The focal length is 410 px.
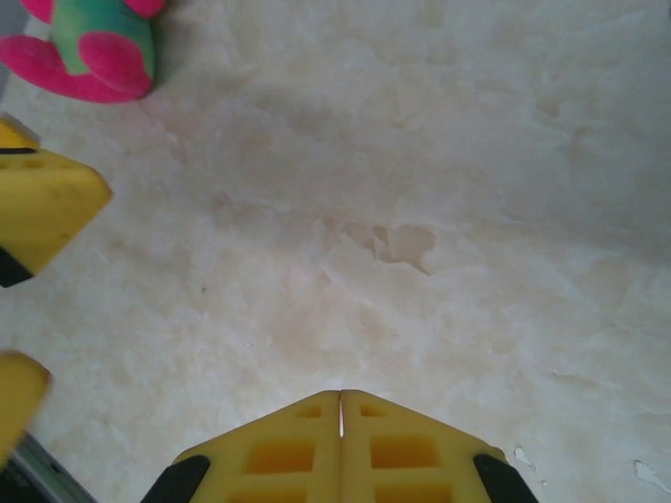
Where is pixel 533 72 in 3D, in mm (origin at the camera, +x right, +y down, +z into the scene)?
(112, -104, 231)

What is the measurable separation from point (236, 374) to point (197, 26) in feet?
0.95

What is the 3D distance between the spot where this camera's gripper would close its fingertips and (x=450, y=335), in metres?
0.15

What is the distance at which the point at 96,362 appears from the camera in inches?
13.75

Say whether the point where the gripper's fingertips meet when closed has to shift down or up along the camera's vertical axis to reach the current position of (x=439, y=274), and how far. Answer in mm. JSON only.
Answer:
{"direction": "up", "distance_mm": 25}

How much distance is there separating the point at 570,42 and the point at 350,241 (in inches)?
6.56

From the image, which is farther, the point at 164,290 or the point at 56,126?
the point at 56,126

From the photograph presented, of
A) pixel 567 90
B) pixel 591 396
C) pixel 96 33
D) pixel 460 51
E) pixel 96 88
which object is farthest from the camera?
pixel 96 88

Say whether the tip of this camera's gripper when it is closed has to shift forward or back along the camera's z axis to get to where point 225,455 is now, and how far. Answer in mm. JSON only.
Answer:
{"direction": "back", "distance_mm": 29}

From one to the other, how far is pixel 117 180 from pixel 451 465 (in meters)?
0.39

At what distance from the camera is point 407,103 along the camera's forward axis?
0.26 m

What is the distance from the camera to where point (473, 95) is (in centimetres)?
24.4

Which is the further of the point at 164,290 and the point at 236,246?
the point at 164,290

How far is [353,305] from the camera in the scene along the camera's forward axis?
259mm

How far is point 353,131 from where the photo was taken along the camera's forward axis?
0.27 meters

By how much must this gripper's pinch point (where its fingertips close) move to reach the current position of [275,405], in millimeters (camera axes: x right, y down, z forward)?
(-41, 64, 180)

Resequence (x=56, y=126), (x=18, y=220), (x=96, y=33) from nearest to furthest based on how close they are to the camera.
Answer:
1. (x=18, y=220)
2. (x=96, y=33)
3. (x=56, y=126)

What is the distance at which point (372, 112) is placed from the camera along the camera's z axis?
0.886ft

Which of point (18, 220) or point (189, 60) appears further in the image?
point (189, 60)

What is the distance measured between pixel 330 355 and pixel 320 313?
2.7 cm

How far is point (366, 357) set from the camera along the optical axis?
251mm

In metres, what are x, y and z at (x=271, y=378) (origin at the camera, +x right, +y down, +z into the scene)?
(-0.043, 0.083, 0.277)

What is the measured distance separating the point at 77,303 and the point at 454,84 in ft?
1.19

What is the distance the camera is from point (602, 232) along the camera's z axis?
207 mm

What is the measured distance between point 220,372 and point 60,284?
0.21 meters

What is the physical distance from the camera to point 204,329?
306mm

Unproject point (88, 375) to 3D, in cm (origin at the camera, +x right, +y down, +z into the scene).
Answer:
(-21.3, 10.3, 35.2)
